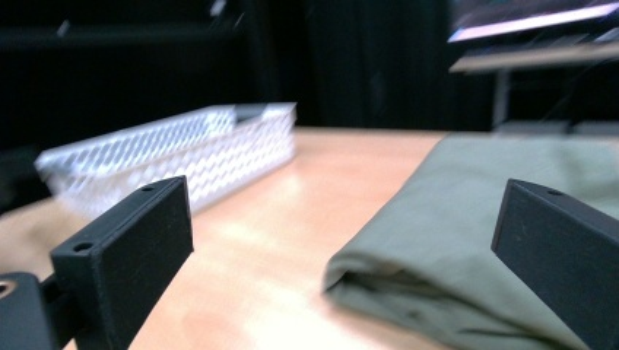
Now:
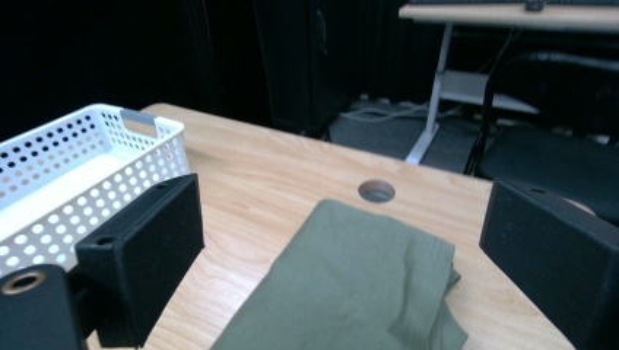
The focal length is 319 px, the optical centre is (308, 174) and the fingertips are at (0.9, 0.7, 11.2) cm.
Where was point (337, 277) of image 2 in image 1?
[486, 177]
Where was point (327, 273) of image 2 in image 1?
[472, 176]
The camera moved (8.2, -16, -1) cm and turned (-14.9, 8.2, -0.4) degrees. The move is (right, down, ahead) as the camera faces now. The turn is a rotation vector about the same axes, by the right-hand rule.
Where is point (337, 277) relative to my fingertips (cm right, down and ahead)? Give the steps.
Same point in image 1: (486, 177)
Lens distortion: small
With the camera's turn undone = (486, 177) rotated by (14.9, -8.2, 0.4) degrees = (435, 96)
Shift in y = 96 − 277 = -181 px
Pixels from centre = 96 − 174 = -78 px
Depth = (focal length × move down − pixels from centre × move ahead) ÷ shift = (319 × (-16) − (-78) × (-1)) ÷ (-181) = (-5104 − 78) ÷ (-181) = -5182 ÷ (-181) = 28.6 cm
Right of the camera = (x − centre x) × depth ÷ focal length = (337 − 308) × 28.6 ÷ 319 = 2.6 cm
Down from the camera = (y − centre y) × depth ÷ focal length = (277 − 174) × 28.6 ÷ 319 = 9.2 cm
From the fingertips = (right, down, depth) − fingertips = (2.6, 9.2, 28.6) − (0.9, 0.7, 11.2) = (1.7, 8.5, 17.4) cm
Would closing now pinch that exact spot? no
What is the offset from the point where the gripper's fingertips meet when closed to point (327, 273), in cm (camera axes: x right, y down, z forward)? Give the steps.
Same point in image 1: (472, 176)
Lens distortion: small
With the camera's turn undone = (472, 176) rotated by (14.9, -8.2, 0.4) degrees = (422, 95)
Shift in y = 95 − 273 = -178 px
Pixels from centre = 95 − 174 = -79 px
Depth = (focal length × move down − pixels from centre × move ahead) ÷ shift = (319 × (-16) − (-79) × (-1)) ÷ (-178) = (-5104 − 79) ÷ (-178) = -5183 ÷ (-178) = 29.1 cm
Right of the camera = (x − centre x) × depth ÷ focal length = (327 − 308) × 29.1 ÷ 319 = 1.7 cm
Down from the camera = (y − centre y) × depth ÷ focal length = (273 − 174) × 29.1 ÷ 319 = 9.0 cm
From the fingertips = (right, down, depth) − fingertips = (1.7, 9.0, 29.1) − (0.9, 0.7, 11.2) = (0.8, 8.3, 17.9) cm
Would closing now pinch that exact spot? no
